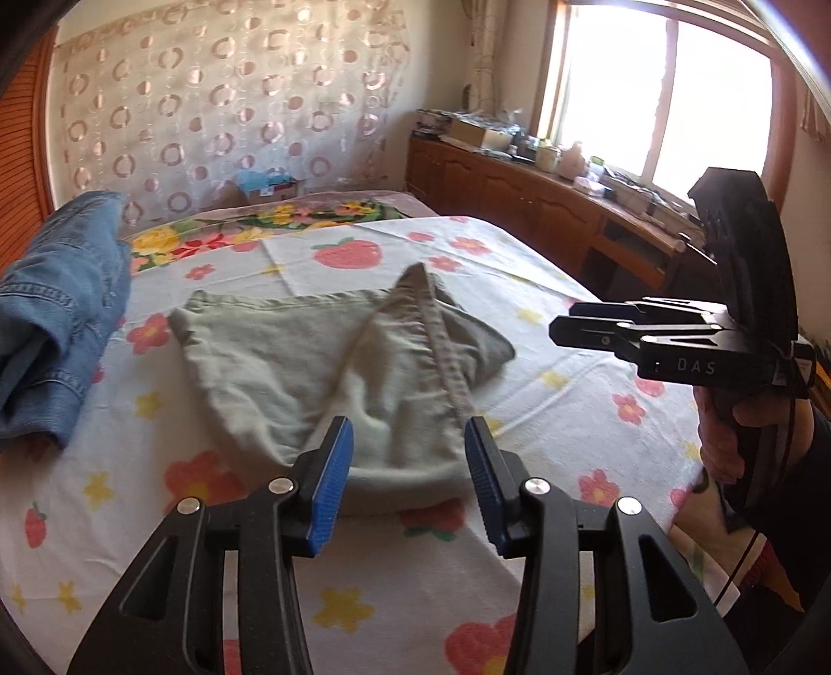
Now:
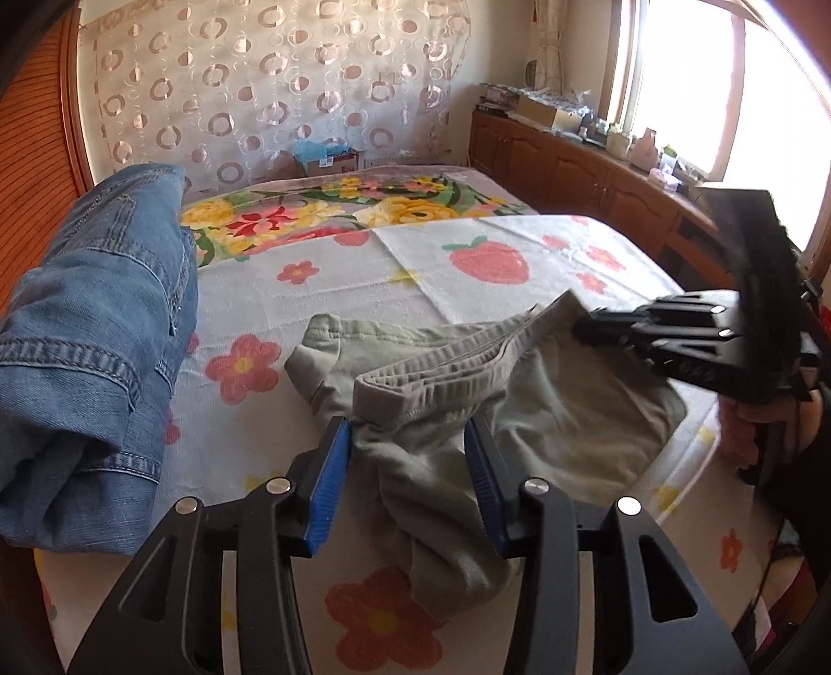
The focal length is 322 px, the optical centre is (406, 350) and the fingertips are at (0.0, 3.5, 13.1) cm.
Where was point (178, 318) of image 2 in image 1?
[111, 300]
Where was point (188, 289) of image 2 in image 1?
[121, 282]
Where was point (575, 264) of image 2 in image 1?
[433, 250]
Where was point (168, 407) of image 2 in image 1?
[99, 359]
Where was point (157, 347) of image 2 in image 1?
[93, 304]
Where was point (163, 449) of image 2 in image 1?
[91, 382]
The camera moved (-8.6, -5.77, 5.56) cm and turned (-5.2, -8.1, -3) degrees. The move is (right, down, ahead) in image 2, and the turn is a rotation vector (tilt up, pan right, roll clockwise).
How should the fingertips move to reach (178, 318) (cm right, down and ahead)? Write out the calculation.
Match in image 1: (111, 300)
Lens distortion: too large to triangulate
Estimated depth: about 17.3 cm
Right of the camera: about -15.1 cm
Down from the camera: about -2.1 cm
Offset = (right, down, depth) - fingertips = (-15.1, -2.1, 17.3) - (0.0, 3.5, 13.1) = (-15.1, -5.6, 4.2) cm
Would the fingertips close on that exact spot? no
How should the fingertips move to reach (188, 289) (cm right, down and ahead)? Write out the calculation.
Match in image 1: (121, 282)
Lens distortion: too large to triangulate
Estimated depth: about 19.1 cm
Right of the camera: about -15.8 cm
Down from the camera: about -4.4 cm
Offset = (right, down, depth) - fingertips = (-15.8, -4.4, 19.1) - (0.0, 3.5, 13.1) = (-15.8, -7.9, 6.0) cm
Would the fingertips close on that exact spot? no
